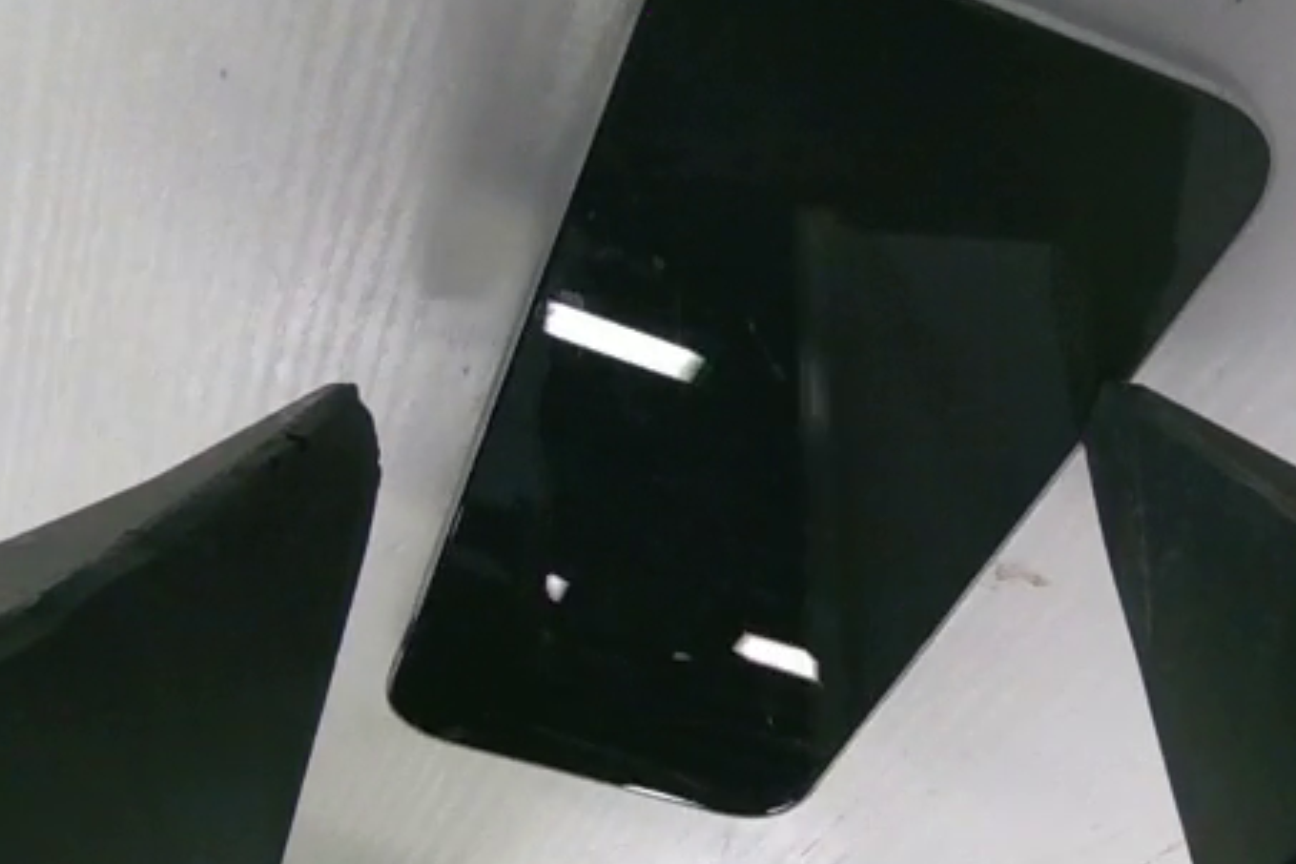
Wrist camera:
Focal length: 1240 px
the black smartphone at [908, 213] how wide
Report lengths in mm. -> Around 76 mm across.
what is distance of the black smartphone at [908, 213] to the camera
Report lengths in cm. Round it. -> About 15 cm from the camera.
